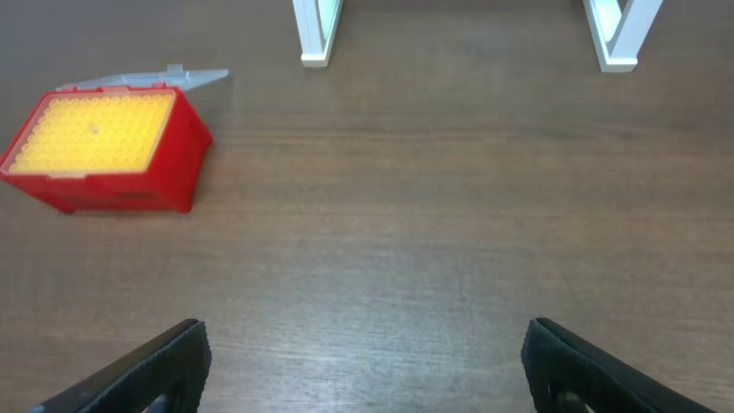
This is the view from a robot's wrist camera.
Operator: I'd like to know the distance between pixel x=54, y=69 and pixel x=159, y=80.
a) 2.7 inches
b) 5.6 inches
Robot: b
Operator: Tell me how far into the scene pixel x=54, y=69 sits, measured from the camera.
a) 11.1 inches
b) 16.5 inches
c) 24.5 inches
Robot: b
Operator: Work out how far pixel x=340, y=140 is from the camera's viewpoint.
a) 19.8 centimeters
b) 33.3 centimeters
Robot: b
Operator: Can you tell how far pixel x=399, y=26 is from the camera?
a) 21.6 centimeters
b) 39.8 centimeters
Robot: b
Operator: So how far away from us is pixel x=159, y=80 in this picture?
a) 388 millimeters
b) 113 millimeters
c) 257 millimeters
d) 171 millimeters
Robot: a
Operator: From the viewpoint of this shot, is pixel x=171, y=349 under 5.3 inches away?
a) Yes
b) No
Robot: a
